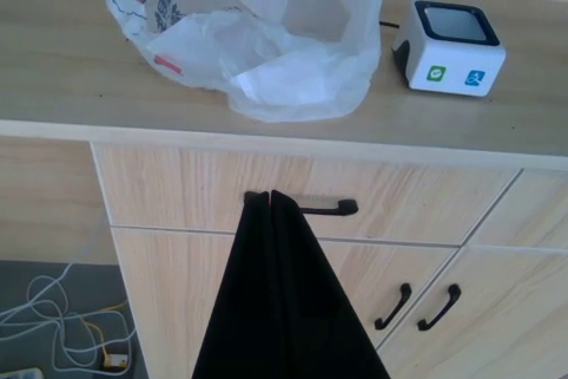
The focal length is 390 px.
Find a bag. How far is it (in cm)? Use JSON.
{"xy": [256, 48], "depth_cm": 29.2}
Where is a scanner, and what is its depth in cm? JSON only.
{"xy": [453, 48], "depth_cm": 42.7}
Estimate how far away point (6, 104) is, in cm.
37.6
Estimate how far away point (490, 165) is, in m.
0.403
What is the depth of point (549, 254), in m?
0.518
